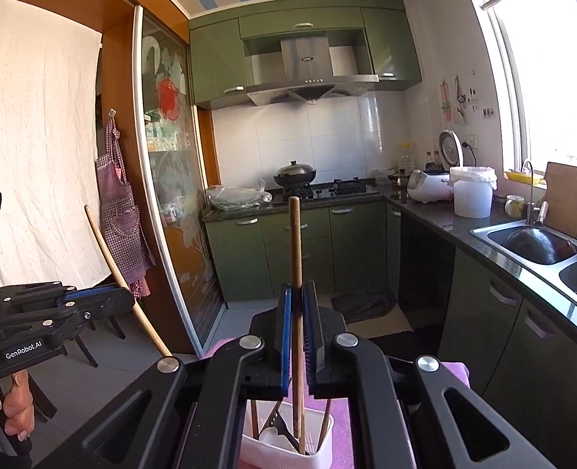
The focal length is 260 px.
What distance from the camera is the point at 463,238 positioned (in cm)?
80.2

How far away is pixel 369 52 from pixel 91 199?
6.702 ft

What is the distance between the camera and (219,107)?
197.2cm

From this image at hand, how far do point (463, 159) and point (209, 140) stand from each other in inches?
77.15

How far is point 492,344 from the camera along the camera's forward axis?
0.595 m

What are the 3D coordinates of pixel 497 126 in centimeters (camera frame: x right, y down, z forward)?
(114.7, -58.3, 99.7)

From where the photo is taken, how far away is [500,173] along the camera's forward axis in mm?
1064

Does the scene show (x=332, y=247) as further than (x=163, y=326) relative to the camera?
Yes

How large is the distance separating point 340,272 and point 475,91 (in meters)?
1.565

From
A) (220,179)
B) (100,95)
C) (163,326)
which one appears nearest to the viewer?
(100,95)

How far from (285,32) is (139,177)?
1.433 metres

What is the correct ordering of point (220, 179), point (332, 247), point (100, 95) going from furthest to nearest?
1. point (220, 179)
2. point (332, 247)
3. point (100, 95)

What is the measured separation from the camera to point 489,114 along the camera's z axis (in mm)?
1031

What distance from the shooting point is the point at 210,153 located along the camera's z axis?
2069 mm

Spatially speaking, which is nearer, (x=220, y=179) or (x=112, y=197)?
(x=112, y=197)

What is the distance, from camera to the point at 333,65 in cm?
189.5

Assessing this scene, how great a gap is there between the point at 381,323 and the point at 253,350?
1742 mm

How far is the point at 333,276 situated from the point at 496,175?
1.328 m

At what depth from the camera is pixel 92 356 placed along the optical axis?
53.60 inches

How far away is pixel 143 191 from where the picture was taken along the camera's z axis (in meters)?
1.159

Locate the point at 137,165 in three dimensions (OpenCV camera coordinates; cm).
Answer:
(-76.7, -34.2, 113.0)

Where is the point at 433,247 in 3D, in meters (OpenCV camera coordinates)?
(0.653, 0.061, 1.047)

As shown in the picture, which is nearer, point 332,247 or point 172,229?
point 172,229
